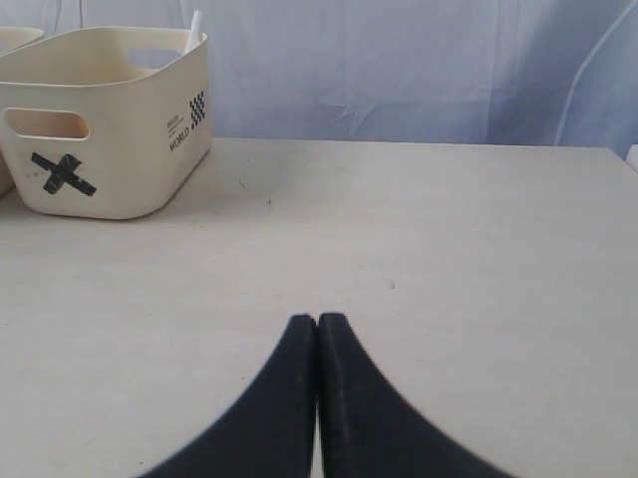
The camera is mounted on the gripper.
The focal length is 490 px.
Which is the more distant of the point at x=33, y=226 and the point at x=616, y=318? Looks like the point at x=33, y=226.
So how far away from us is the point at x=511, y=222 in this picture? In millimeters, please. About 496 mm from the camera.
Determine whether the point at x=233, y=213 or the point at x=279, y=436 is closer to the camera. Closer: the point at x=279, y=436
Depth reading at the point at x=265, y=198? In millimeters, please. The camera is 535 mm from the point at x=265, y=198.
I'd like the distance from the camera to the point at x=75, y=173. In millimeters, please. Around 462 mm.
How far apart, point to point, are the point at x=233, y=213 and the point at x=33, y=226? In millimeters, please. It's about 192 mm.
